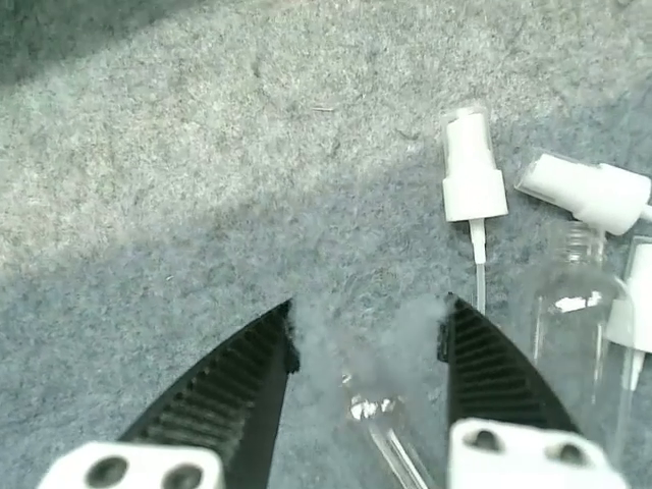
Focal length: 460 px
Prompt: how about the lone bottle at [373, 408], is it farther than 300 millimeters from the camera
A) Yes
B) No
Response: B

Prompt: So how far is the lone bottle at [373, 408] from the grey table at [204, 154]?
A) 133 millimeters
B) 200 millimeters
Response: A

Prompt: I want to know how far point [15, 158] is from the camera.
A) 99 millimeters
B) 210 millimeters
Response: B

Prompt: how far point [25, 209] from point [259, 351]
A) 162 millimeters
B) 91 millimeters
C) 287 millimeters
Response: A

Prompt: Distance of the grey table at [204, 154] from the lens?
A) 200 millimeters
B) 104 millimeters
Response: A

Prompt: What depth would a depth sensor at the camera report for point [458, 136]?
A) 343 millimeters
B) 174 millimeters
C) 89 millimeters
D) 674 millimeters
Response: B

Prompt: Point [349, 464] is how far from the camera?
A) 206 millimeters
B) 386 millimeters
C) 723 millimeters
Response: A

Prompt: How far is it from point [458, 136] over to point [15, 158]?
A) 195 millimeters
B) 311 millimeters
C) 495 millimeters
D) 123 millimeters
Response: A

